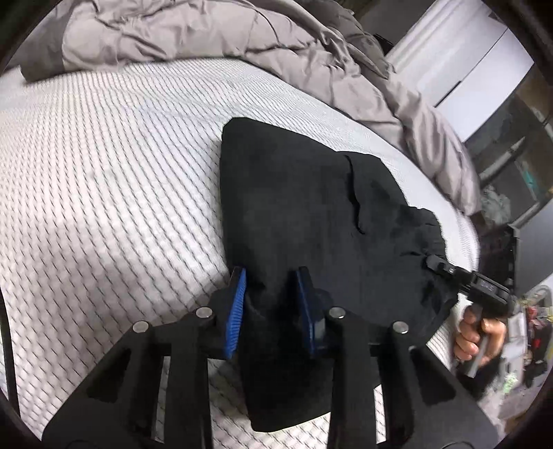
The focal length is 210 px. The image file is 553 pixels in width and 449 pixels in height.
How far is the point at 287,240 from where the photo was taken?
158 mm

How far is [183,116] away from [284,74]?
0.32 metres

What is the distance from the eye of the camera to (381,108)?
1.625 ft

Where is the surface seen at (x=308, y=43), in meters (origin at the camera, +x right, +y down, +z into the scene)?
(0.099, -0.470, 0.420)

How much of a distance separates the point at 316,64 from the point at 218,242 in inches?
20.47

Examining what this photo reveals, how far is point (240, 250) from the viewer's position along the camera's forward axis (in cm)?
14.5

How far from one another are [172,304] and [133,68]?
1.232ft

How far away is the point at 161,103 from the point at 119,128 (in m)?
0.07

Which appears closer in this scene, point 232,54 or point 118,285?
point 118,285

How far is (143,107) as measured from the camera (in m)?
0.20

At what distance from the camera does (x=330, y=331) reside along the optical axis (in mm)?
73

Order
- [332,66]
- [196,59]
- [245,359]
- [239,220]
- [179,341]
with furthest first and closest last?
[332,66] → [196,59] → [239,220] → [245,359] → [179,341]

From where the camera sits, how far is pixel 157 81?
245 millimetres

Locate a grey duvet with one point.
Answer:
(207, 31)

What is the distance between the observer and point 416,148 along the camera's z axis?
51.9cm

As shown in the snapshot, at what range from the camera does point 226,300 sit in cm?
9.0

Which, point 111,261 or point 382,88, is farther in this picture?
point 382,88

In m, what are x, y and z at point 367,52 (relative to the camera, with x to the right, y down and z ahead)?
(0.305, -0.525, 0.467)
